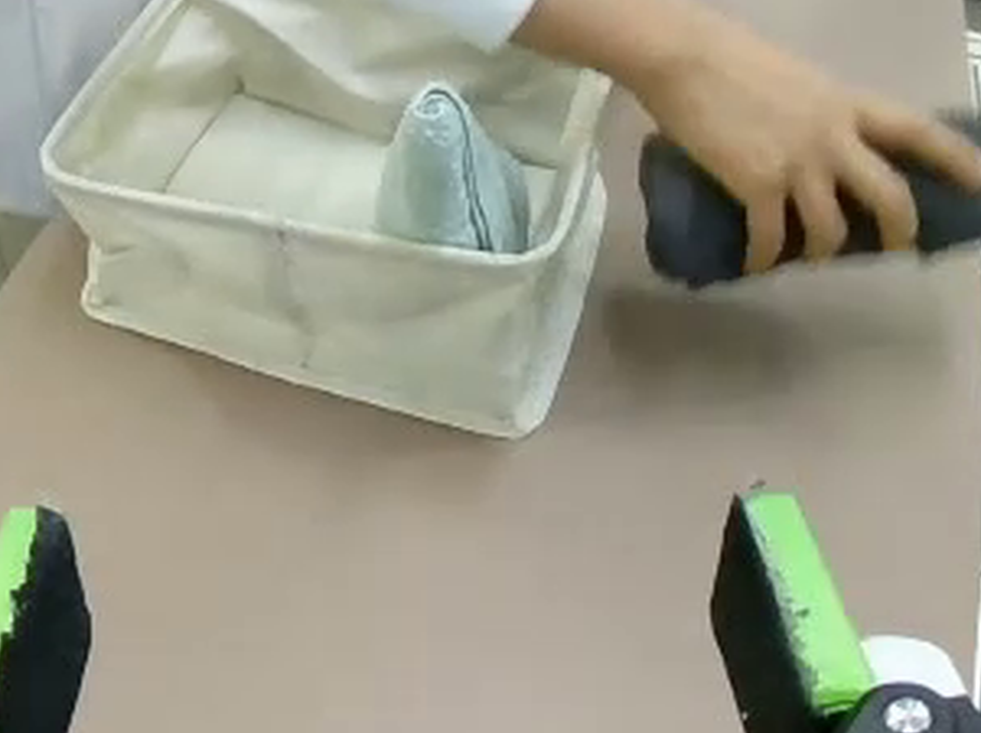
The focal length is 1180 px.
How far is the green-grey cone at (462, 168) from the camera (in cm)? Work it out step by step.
True size ≈ 6.7 cm
Edges: (449, 247), (472, 109)
Size in the image = √((472 - 449)² + (247 - 109)²) = 140 px
Distance from the camera = focal length · true size / size in the image = 1180 · 6.7 / 140 = 56.5 cm
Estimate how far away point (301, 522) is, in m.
0.59
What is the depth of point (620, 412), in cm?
64.2
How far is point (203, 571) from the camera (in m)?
0.57
